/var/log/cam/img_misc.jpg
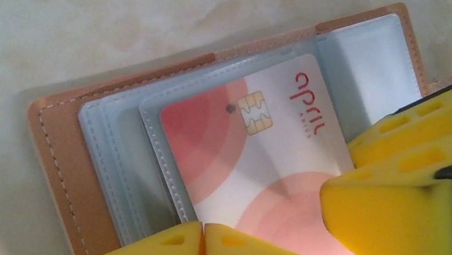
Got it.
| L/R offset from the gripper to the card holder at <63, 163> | left by 36 mm |
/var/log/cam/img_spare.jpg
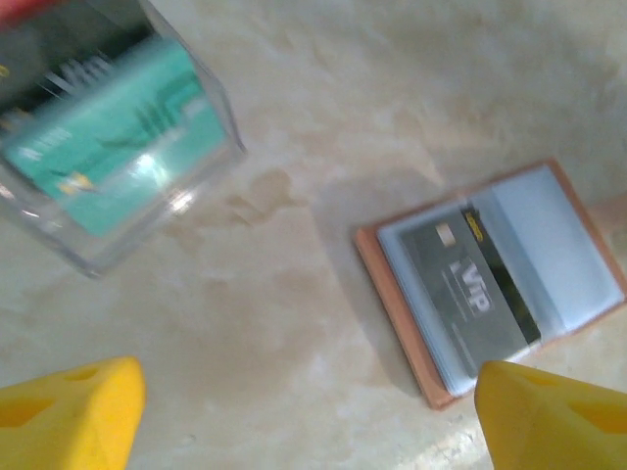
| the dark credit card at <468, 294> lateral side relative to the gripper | right |
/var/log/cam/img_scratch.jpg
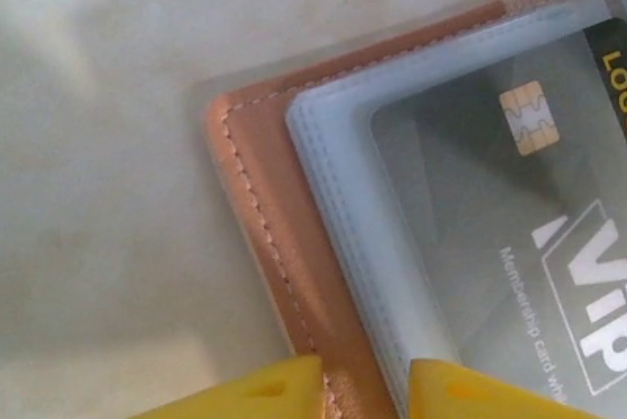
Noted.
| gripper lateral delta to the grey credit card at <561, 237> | right by 33 mm |
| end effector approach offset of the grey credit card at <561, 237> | 20 mm |
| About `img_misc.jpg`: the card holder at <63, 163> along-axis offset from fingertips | 7 mm |
